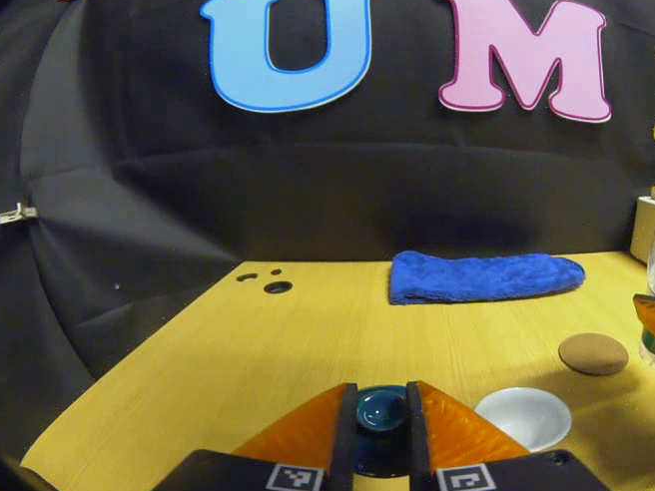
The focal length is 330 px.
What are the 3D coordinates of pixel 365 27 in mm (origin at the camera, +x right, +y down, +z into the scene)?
(46, -409, 410)

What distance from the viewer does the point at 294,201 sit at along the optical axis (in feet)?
2.003

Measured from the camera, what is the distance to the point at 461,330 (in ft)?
1.294

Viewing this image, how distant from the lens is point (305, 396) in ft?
1.013

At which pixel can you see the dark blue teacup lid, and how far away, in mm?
(381,409), 118 mm

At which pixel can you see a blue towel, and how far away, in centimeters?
[484,276], 50.8 centimeters

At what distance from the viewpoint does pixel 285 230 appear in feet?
2.134

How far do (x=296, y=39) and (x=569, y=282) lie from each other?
2.152 feet

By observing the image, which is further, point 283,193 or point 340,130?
point 283,193

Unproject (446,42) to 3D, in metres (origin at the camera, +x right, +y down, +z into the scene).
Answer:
(0.181, -0.386, 0.402)

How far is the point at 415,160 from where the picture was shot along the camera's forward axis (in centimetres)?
52.3

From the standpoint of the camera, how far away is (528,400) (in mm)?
201

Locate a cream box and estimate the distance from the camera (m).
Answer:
(649, 225), 0.421 m

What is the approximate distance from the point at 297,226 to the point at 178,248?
307 mm

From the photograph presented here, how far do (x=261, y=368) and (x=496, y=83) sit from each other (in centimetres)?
60.7

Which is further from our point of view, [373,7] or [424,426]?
[373,7]

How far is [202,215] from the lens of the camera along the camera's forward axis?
65.5 cm

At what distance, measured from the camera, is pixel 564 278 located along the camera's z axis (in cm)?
41.6

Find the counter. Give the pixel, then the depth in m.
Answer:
[255, 354], 0.394 m

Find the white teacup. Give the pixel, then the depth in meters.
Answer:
(524, 417), 0.193 meters

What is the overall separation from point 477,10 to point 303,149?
0.428m

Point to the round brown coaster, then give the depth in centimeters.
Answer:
(593,353), 26.9 centimeters
